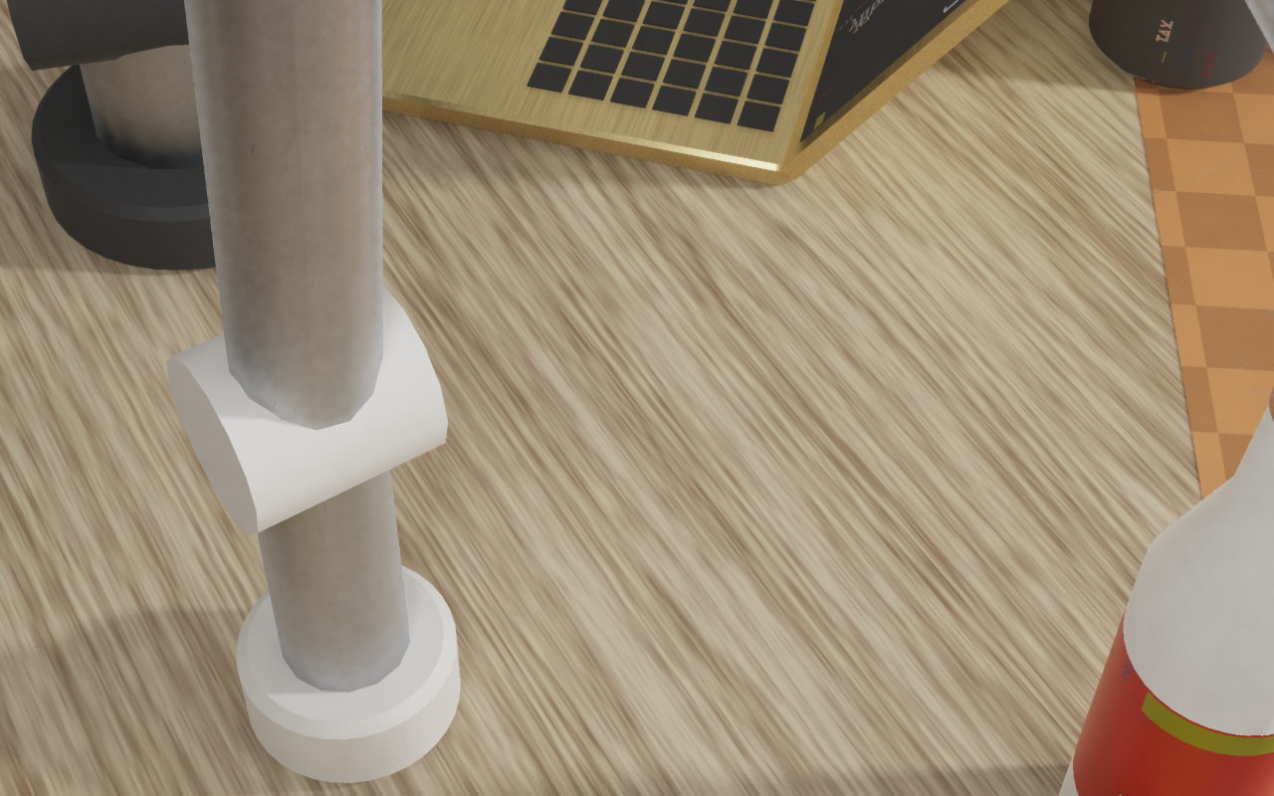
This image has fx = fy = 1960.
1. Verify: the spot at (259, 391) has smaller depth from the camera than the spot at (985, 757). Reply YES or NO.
YES.
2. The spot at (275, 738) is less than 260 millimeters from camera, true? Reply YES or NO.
NO.
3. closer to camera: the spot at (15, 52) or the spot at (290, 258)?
spot at (290, 258)
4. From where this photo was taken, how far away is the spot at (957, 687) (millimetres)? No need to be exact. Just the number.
676
